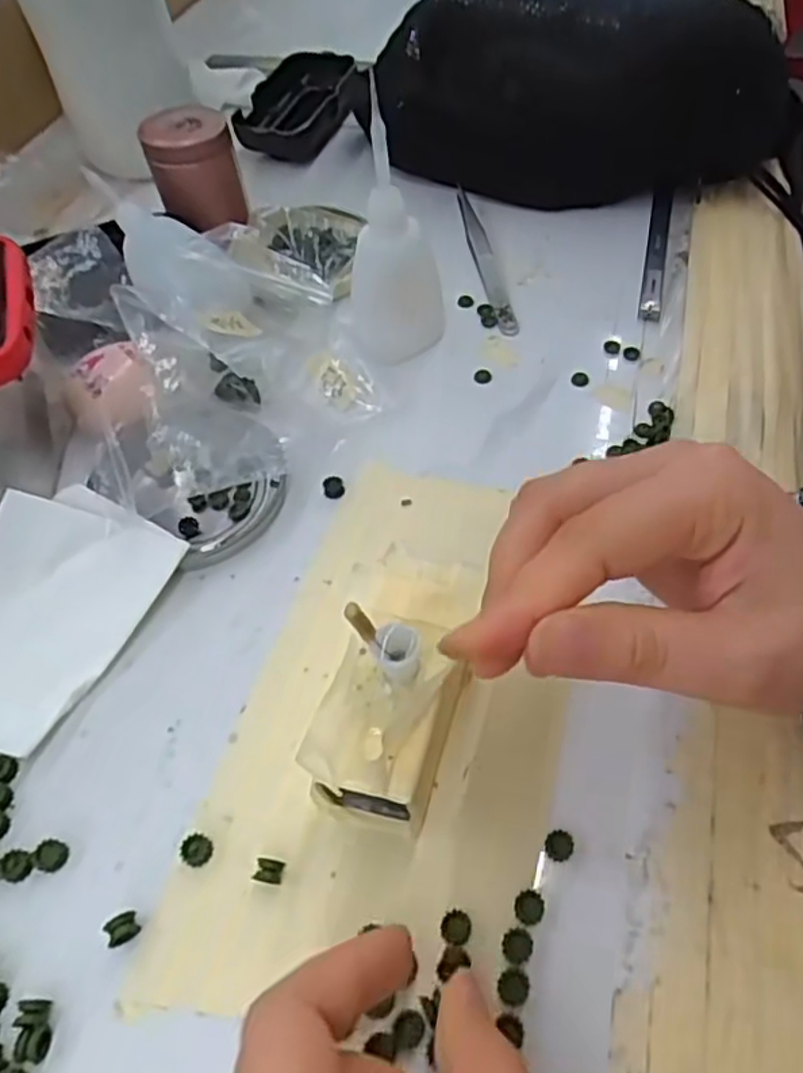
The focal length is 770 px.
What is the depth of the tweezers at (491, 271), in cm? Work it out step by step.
Opposite edges: (461, 189), (511, 336)
Actual span across the view ≈ 8.6 cm
Span in pixels = sqrt((511 - 461)^2 + (336 - 189)^2) = 155 px
Distance = focal length * actual span / span in pixels = 770 * 8.6 / 155 = 42.7 cm
